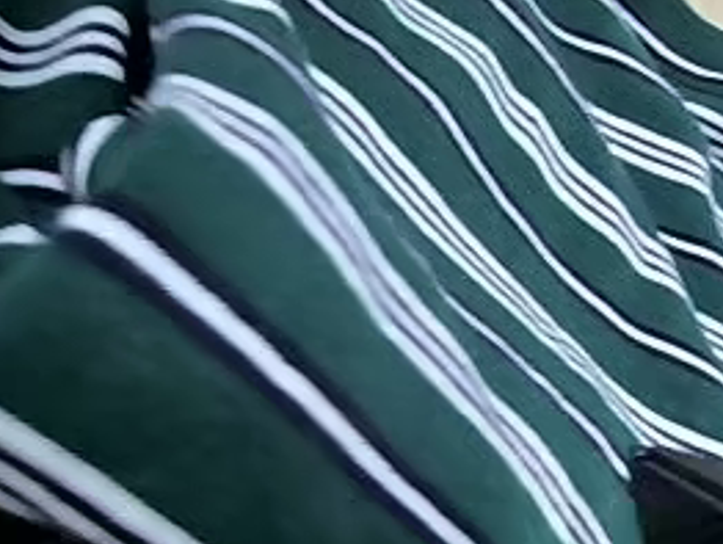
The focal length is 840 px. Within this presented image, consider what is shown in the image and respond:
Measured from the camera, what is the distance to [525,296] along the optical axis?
0.15 meters

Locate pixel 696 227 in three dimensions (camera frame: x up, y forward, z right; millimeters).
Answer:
(10, 189, 77)

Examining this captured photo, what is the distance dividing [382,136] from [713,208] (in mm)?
97

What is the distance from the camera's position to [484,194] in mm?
153

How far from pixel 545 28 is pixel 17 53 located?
0.390 ft

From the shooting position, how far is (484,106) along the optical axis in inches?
6.38

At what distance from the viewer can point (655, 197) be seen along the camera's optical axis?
18.9 centimetres

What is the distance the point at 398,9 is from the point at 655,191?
74 millimetres

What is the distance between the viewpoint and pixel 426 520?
0.288ft

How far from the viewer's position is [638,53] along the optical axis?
0.21 metres

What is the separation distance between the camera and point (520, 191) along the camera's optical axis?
158mm

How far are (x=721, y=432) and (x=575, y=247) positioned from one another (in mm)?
45

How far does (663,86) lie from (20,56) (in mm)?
151

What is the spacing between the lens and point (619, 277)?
0.16 meters

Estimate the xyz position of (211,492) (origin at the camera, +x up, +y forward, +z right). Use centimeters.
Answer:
(-2.0, 7.5, -1.4)

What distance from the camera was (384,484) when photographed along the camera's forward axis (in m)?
0.09

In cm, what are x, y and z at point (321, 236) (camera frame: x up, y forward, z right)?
(0.4, 9.3, -0.4)
